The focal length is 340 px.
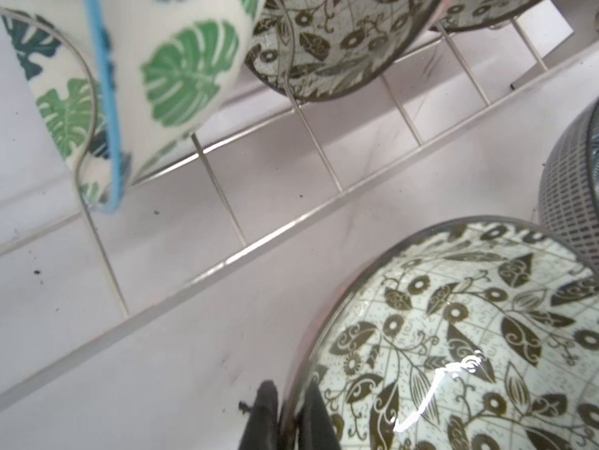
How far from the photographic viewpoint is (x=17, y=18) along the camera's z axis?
109mm

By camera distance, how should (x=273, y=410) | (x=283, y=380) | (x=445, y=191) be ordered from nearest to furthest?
(x=273, y=410)
(x=283, y=380)
(x=445, y=191)

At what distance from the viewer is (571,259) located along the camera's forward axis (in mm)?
104

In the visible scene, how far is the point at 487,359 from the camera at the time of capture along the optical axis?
0.138m

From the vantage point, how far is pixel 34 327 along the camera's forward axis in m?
0.127

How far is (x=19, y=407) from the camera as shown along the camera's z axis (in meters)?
0.122

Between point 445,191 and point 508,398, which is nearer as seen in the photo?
point 508,398

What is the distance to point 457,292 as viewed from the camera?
131mm

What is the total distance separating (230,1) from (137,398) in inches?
5.17

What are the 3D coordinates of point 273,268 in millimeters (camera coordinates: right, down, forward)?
(-12, 17, 151)

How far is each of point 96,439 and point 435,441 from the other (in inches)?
5.04

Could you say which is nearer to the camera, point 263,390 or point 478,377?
point 263,390

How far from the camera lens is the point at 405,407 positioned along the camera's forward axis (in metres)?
0.139

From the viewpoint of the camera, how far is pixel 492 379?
0.450 ft

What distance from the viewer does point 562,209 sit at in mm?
132

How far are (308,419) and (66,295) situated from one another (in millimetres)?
108

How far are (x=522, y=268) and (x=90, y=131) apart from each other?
0.145 metres

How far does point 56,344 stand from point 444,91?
0.217 m

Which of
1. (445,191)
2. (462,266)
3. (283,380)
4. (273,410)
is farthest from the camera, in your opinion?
(445,191)

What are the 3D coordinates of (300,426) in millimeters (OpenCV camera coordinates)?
(0, 43, 80)

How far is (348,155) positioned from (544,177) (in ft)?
0.277

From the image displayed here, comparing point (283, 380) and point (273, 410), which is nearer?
point (273, 410)

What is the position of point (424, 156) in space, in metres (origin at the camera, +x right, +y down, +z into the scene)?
(0.066, -0.034, 0.178)
